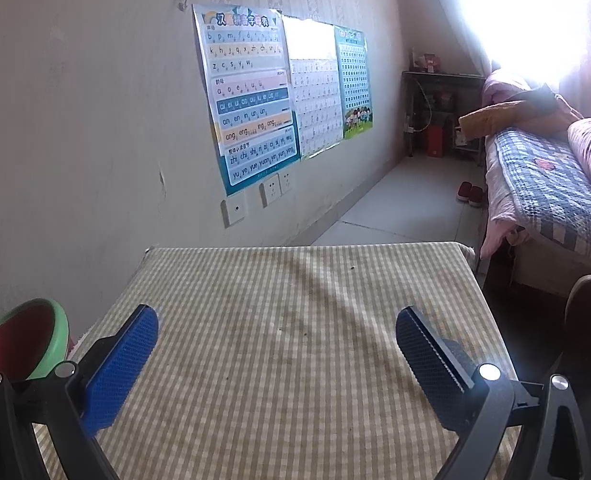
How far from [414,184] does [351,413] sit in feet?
6.013

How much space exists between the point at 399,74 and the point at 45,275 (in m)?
2.440

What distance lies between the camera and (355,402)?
0.821ft

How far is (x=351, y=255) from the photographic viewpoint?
18.05 inches

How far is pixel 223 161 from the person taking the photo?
83.0cm

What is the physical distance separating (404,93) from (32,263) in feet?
8.390

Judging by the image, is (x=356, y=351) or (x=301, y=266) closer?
(x=356, y=351)

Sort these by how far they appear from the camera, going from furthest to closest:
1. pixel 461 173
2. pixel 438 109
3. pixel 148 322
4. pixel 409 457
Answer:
1. pixel 438 109
2. pixel 461 173
3. pixel 409 457
4. pixel 148 322

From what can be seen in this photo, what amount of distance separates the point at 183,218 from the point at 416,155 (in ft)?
7.116

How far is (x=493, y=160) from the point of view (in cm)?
90.9

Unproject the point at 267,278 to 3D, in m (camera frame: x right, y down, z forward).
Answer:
(-0.041, 0.056, 0.431)

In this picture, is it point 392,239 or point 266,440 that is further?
point 392,239

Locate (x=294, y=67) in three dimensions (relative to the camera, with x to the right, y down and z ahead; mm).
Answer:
(6, -645, 977)

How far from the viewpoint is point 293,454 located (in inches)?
8.20

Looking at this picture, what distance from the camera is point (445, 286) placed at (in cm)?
36.9

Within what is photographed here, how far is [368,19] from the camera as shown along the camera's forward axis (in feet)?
4.558

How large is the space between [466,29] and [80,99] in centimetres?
273.7

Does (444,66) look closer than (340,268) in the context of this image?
No

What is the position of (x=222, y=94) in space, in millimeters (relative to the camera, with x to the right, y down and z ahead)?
(-206, -417, 757)

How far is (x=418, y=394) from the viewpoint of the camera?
0.797 feet

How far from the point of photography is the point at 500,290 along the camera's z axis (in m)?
0.498

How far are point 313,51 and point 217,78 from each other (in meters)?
0.545

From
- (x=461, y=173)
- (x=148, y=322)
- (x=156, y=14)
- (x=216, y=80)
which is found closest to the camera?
(x=148, y=322)
